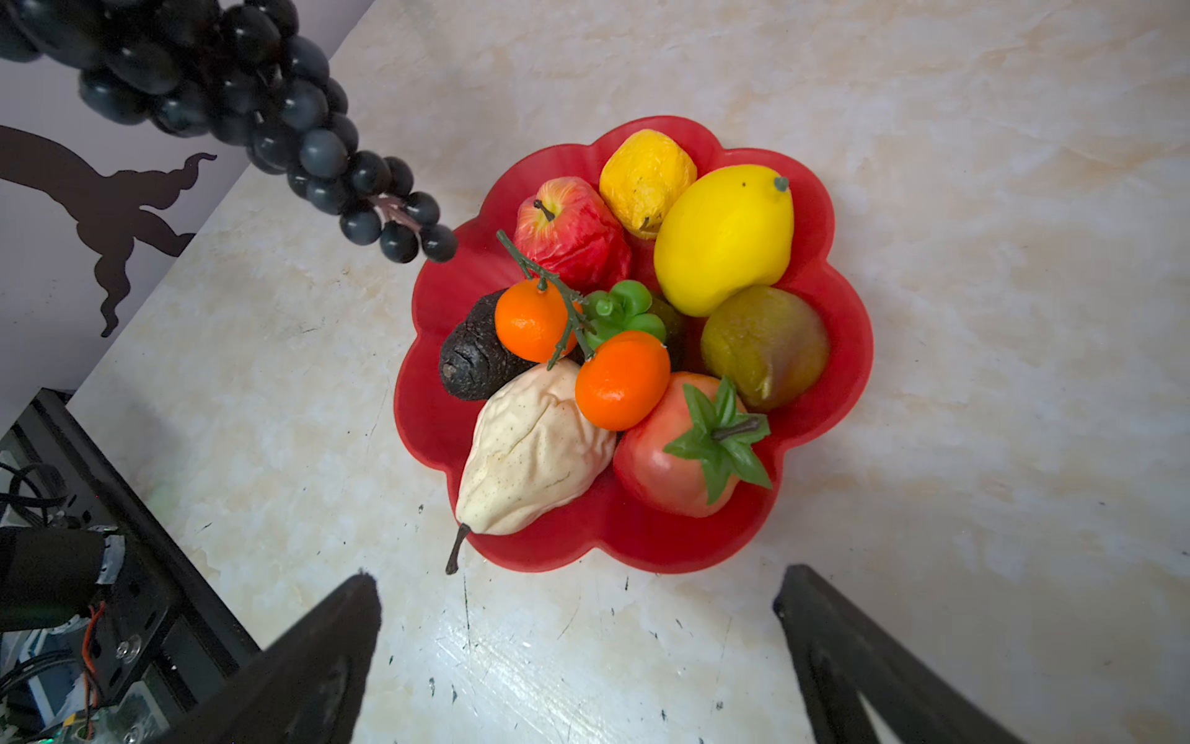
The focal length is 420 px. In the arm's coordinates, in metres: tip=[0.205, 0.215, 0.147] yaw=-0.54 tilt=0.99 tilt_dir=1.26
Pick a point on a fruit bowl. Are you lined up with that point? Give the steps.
Fruit bowl: at (663, 544)
Spot straight below the gripper: (671, 597)
Gap right in the image ≈ 0.005 m
Gap up in the image ≈ 0.019 m
Image right, in the arm's axes = (cos(yaw), sin(yaw)) = (cos(-0.54), sin(-0.54)) = (0.858, -0.514)
Image up, in the arm's axes = (-sin(yaw), cos(yaw)) = (0.514, 0.858)
Move = gap right × image right + gap up × image up = 0.005 × (0.858, -0.514) + 0.019 × (0.514, 0.858) = (0.014, 0.014) m
Goal = tip + move = (0.205, 0.215) + (0.014, 0.014) = (0.219, 0.229) m
Distance to move = √(0.014² + 0.014²) = 0.01980 m
Lined up (within 0.02 m)? 0.01980 < 0.02, so yes
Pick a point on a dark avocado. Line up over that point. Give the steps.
Dark avocado: at (477, 365)
Spot straight below the gripper: (671, 597)
Gap right in the image ≈ -0.081 m
Gap up in the image ≈ 0.101 m
Image right, in the arm's axes = (cos(yaw), sin(yaw)) = (cos(-0.54), sin(-0.54)) = (0.858, -0.514)
Image up, in the arm's axes = (-sin(yaw), cos(yaw)) = (0.514, 0.858)
Move = gap right × image right + gap up × image up = -0.081 × (0.858, -0.514) + 0.101 × (0.514, 0.858) = (-0.018, 0.128) m
Goal = tip + move = (0.205, 0.215) + (-0.018, 0.128) = (0.187, 0.343) m
Distance to move = √((-0.018)² + 0.128²) = 0.129 m
Lined up already (within 0.02 m)? 0.129 ≥ 0.02, so no
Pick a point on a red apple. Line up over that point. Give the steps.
Red apple: at (568, 228)
Spot straight below the gripper: (671, 597)
Gap right in the image ≈ -0.029 m
Gap up in the image ≈ 0.169 m
Image right, in the arm's axes = (cos(yaw), sin(yaw)) = (cos(-0.54), sin(-0.54)) = (0.858, -0.514)
Image up, in the arm's axes = (-sin(yaw), cos(yaw)) = (0.514, 0.858)
Move = gap right × image right + gap up × image up = -0.029 × (0.858, -0.514) + 0.169 × (0.514, 0.858) = (0.062, 0.160) m
Goal = tip + move = (0.205, 0.215) + (0.062, 0.160) = (0.267, 0.375) m
Distance to move = √(0.062² + 0.160²) = 0.172 m
Lined up already (within 0.02 m)? 0.172 ≥ 0.02, so no
